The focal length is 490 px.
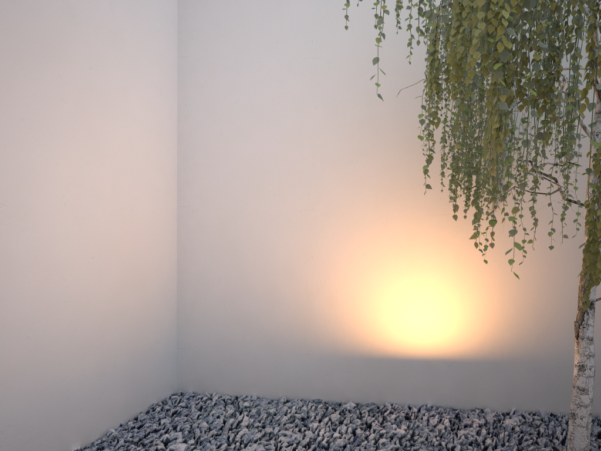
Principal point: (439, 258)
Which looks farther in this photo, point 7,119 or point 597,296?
point 597,296

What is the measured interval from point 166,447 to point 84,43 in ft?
6.30

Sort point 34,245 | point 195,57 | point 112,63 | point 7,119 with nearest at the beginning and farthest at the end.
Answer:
point 7,119, point 34,245, point 112,63, point 195,57

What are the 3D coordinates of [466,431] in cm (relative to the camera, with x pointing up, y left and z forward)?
(-91, -16, 262)

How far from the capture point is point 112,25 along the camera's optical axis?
7.85ft

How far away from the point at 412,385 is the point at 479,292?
69cm

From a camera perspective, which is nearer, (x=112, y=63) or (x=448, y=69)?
(x=448, y=69)

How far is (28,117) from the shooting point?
6.48ft

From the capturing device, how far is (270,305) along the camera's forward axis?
3.00 meters

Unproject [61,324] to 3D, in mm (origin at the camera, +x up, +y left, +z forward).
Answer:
(-291, 1672, 2189)

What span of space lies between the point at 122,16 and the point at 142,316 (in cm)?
155

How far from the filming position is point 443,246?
9.50 ft

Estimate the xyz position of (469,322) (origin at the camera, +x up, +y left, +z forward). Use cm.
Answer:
(-37, -18, 292)

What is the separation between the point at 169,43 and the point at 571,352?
9.72 feet

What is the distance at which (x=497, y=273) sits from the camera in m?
2.89

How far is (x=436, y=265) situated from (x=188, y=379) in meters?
1.70

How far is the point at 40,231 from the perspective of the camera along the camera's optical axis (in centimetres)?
206

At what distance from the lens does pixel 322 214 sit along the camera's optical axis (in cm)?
293

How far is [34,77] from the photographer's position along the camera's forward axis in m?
1.99

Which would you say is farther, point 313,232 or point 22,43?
point 313,232

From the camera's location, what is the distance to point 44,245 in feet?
6.83

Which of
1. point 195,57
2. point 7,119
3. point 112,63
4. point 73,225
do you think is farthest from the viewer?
point 195,57

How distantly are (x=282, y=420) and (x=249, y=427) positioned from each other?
17 cm
